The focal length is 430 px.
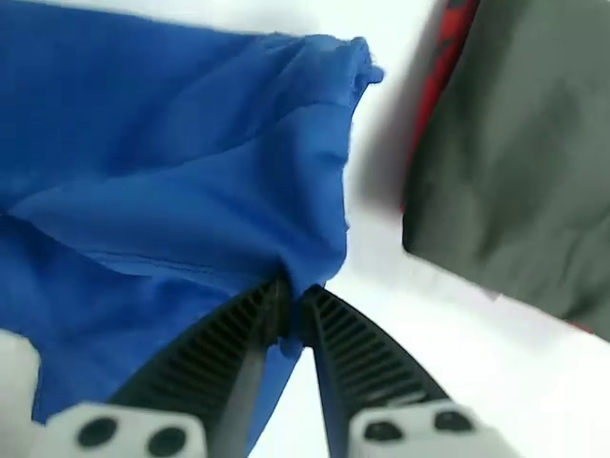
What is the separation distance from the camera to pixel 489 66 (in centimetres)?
19.8

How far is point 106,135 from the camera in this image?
0.205m

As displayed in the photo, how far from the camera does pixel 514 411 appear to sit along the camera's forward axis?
0.820 feet

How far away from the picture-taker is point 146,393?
0.084 metres

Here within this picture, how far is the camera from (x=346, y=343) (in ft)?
0.335

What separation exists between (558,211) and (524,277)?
0.109 ft

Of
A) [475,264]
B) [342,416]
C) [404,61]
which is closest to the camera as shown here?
[342,416]

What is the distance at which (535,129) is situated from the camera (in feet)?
0.646

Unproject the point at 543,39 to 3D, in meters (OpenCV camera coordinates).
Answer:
(0.107, -0.089, 0.201)

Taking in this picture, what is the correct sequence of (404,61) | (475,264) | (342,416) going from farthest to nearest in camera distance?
(404,61), (475,264), (342,416)

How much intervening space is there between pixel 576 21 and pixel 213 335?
22.0cm

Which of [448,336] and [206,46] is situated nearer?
[206,46]

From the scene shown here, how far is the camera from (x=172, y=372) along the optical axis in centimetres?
9.0

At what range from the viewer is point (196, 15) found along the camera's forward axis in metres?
0.215

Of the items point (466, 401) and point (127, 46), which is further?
point (466, 401)

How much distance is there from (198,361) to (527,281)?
0.165 metres

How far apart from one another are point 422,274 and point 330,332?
5.62 inches

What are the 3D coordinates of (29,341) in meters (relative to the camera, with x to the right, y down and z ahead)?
(-0.143, 0.056, 0.216)

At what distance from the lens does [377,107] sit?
229mm

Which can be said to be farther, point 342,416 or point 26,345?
point 26,345

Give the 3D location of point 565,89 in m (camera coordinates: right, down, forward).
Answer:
(0.118, -0.066, 0.203)

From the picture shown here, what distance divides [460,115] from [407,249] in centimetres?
6.6

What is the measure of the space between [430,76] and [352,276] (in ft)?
0.363
